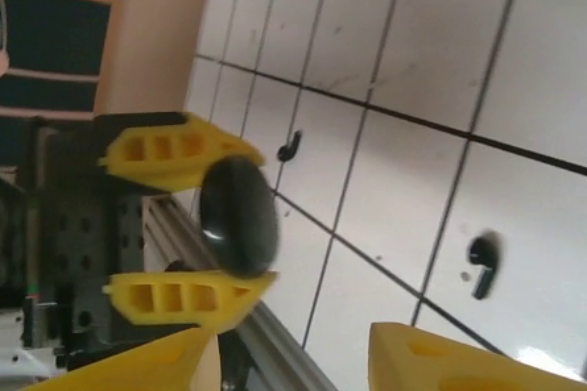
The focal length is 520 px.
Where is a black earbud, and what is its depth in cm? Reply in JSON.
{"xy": [482, 262], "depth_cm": 27.0}
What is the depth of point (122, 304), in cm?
20.0
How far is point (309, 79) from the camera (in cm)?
45.4
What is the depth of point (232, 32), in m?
0.62
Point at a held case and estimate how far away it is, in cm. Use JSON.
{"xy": [239, 217], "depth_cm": 19.1}
